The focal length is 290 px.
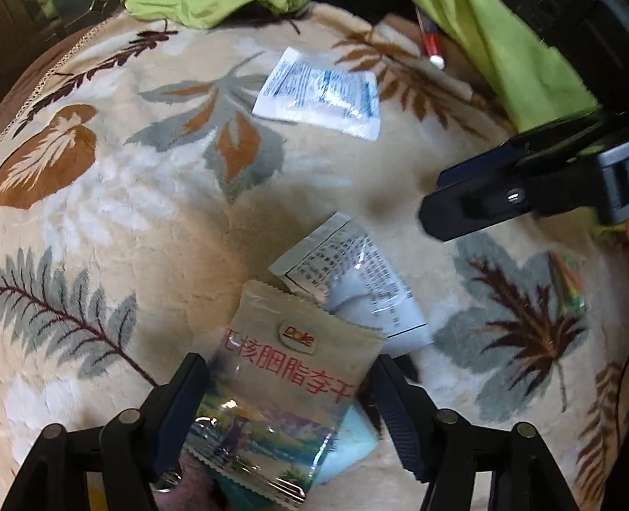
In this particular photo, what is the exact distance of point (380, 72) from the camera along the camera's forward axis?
21.6cm

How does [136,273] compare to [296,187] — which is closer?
[136,273]

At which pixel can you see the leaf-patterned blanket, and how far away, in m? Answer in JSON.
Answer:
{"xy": [101, 225], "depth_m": 0.144}

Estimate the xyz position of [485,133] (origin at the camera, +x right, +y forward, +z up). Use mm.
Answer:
(158, 218, 114)

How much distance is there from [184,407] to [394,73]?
0.908 feet

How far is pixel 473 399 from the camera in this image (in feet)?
0.437

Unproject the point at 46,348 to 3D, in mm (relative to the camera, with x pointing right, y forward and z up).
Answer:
(-161, 114, -53)

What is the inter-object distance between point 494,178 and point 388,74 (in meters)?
0.186

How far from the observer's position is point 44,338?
116 mm

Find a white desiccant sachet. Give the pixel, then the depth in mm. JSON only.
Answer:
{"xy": [320, 93], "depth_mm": 177}

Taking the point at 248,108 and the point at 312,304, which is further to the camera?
the point at 248,108

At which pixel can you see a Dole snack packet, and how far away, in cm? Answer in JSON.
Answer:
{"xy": [283, 387], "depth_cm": 10.3}

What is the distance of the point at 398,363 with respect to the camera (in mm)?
136

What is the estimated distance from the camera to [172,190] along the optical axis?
0.156m

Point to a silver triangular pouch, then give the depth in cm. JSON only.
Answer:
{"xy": [353, 278], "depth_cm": 13.1}

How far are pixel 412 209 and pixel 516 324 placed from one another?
103 millimetres

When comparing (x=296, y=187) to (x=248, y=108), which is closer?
(x=296, y=187)

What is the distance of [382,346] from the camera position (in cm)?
12.2

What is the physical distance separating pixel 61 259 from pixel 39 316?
0.041 m

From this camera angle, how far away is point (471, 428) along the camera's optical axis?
0.063 m

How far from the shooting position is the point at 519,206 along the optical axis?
8.0 centimetres
